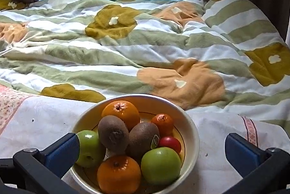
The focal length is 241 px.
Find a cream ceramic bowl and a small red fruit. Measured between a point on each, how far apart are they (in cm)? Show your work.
Cream ceramic bowl: pixel (190, 135), depth ≈ 34.8 cm
Small red fruit: pixel (170, 143), depth ≈ 33.5 cm
Gap across the image ≈ 3.2 cm
Depth gap = 34.8 - 33.5 = 1.3 cm
Total distance = √(gap across the image² + depth gap²) = √(3.2² + 1.3²) = 3.5 cm
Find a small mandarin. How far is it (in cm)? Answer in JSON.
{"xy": [162, 123], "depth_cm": 36.1}
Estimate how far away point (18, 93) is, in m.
0.52
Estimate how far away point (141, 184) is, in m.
0.30
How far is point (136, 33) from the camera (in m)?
0.92
